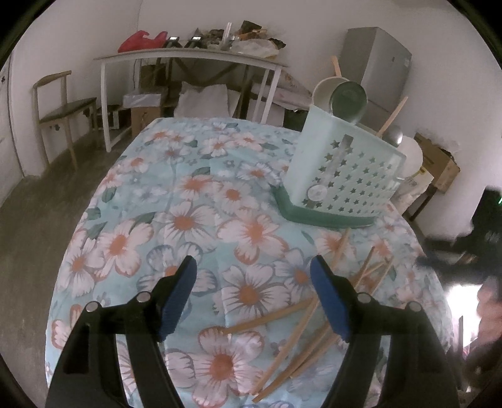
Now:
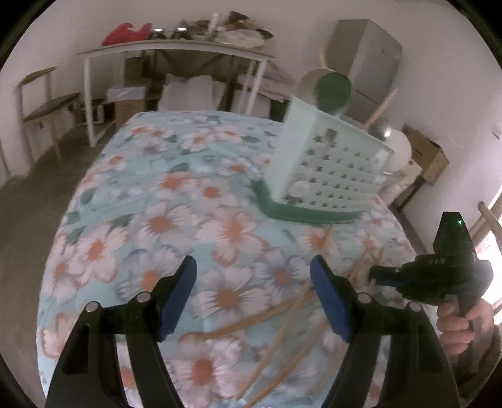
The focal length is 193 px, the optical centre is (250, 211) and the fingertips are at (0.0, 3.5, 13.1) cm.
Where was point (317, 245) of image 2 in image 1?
[333, 247]
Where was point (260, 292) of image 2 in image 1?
[280, 290]
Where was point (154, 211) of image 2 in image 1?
[178, 210]
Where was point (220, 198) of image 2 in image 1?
[241, 200]
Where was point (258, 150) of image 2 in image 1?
[276, 157]
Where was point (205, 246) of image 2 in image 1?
[228, 245]
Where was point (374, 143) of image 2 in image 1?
[387, 149]
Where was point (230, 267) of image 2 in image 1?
[251, 265]
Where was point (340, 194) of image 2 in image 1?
[356, 198]
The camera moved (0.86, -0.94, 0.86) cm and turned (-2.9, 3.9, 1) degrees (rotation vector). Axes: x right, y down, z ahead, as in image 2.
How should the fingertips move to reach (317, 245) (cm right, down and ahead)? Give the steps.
Match in image 1: (333, 247)
Lens distortion: too large to triangulate
Estimated depth ≈ 22.7 cm
Right of the camera ≈ 8.2 cm
Down from the camera ≈ 4.1 cm
From the fingertips = (right, down, depth) - fingertips = (8.2, 4.1, 22.7) - (0.0, 3.5, 13.1) = (8.2, 0.6, 9.6) cm
Would the fingertips close on that exact spot? no
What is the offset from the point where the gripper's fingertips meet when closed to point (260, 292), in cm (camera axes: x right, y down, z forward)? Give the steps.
Match in image 1: (280, 290)
Lens distortion: small
Without the rotation = (280, 290) rotated by (2.9, -3.9, -1) degrees = (267, 278)
Parallax in y = 278 - 292 = -14 px
Pixels from centre = 278 - 211 = 67 px
Depth = (focal length * move down - pixels from centre * move ahead) / parallax = (193 * (-0.94) - 67 * 0.86) / (-14) = (-181.42 - 57.62) / (-14) = -239.04 / (-14) = 17.1 cm
Right of the camera ≈ 0.9 cm
Down from the camera ≈ 7.6 cm
From the fingertips = (right, down, depth) - fingertips = (0.9, 7.6, 17.1) - (0.0, 3.5, 13.1) = (0.9, 4.1, 4.0) cm
Would the fingertips close on that exact spot? no
